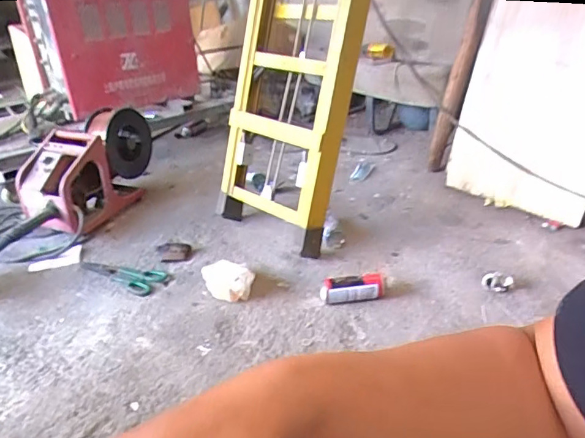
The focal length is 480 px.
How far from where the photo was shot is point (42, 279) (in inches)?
57.38

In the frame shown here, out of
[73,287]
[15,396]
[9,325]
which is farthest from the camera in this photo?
[73,287]

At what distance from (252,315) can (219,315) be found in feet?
0.28

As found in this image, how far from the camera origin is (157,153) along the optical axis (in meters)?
2.55

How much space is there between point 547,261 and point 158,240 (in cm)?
123.1

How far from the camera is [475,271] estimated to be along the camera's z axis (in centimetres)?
136.1

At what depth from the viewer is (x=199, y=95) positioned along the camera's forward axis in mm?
2639

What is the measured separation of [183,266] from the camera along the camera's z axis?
4.822ft

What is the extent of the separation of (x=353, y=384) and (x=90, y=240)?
159.4 cm

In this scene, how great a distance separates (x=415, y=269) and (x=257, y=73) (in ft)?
2.54

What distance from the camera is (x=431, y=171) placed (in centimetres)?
204.9

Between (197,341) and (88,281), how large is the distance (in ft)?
1.58

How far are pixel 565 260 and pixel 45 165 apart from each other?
1.65 m

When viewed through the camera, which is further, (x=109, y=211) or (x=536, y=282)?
(x=109, y=211)

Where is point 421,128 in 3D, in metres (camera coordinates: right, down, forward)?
(0.682, -0.482, 2.515)

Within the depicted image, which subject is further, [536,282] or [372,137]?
[372,137]

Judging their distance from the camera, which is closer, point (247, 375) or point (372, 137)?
point (247, 375)

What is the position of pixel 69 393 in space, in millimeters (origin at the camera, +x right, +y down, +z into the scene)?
(-481, 376, 1031)

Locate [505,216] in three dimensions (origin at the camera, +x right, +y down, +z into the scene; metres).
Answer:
(0.744, -0.010, 1.657)

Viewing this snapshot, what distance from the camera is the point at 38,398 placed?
1.02 meters

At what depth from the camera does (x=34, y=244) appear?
159.9 centimetres

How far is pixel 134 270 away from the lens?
1471 millimetres

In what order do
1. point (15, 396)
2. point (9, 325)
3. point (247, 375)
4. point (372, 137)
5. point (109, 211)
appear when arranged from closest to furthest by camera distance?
point (247, 375) < point (15, 396) < point (9, 325) < point (109, 211) < point (372, 137)
